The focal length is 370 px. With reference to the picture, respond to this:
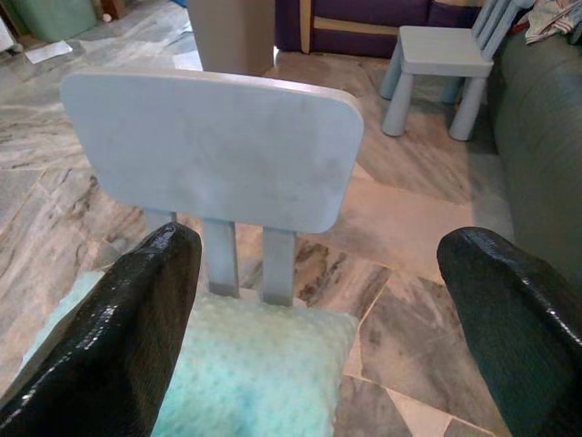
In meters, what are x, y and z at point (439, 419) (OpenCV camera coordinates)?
(0.304, 0.414, 0.766)

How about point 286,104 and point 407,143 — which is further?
point 407,143

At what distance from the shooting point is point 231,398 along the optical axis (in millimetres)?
419

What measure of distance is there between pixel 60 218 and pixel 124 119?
0.85 metres

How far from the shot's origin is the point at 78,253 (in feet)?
3.35

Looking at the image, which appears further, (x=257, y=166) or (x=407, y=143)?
(x=407, y=143)

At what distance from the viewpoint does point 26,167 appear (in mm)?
1246

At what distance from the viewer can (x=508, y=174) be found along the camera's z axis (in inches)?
40.42

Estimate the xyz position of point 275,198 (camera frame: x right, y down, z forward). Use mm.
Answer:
(-20, -24, 449)

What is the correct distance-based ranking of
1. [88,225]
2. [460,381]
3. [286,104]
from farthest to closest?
[88,225], [460,381], [286,104]

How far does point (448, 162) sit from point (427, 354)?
657mm

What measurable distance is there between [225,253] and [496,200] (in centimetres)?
91.6

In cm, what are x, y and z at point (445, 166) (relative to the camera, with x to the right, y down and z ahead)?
(50.1, -17.2, 121.4)

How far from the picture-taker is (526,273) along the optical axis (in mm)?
73

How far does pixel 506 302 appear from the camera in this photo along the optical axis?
0.244ft

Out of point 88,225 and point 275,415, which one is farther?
point 88,225

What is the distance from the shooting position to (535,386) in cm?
6.8

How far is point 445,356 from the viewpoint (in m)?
0.84

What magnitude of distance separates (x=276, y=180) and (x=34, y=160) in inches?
48.11

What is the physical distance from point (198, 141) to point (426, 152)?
1.02 meters

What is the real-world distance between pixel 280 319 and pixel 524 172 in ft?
2.55

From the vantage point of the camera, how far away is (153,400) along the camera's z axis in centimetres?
7.1

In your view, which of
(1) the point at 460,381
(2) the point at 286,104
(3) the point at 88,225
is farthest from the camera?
(3) the point at 88,225
